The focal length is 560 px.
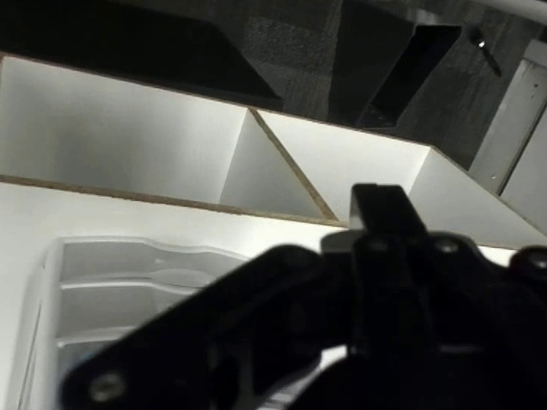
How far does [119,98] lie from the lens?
67.2cm

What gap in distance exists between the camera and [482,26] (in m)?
1.33

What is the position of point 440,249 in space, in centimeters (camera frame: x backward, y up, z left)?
(-12.6, -1.0, -3.8)

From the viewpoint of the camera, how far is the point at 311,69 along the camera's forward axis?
1.26 meters

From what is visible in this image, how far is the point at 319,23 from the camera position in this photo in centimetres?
121.0

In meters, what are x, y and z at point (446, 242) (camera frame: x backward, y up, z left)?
(-0.129, -0.009, -0.040)

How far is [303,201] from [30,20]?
517mm

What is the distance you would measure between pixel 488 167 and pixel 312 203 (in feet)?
3.91

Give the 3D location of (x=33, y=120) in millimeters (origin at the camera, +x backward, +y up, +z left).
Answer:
(-656, 99, 281)

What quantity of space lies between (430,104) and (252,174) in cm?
87.6

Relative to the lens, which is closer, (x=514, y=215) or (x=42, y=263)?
(x=42, y=263)

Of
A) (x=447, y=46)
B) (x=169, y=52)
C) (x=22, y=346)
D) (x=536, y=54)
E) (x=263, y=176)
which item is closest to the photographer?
(x=22, y=346)

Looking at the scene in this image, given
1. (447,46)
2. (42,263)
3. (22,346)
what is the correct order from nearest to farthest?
1. (42,263)
2. (22,346)
3. (447,46)

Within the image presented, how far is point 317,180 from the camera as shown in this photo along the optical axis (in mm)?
819

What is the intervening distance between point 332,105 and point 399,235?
3.892 feet

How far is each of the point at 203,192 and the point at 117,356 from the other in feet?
2.23

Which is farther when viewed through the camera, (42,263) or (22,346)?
(22,346)

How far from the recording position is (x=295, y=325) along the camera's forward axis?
0.394 ft

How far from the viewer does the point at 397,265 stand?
0.390ft

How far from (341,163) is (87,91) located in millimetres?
364

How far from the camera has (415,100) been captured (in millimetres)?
1390

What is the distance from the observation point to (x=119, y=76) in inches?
26.35

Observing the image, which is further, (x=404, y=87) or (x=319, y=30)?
(x=319, y=30)
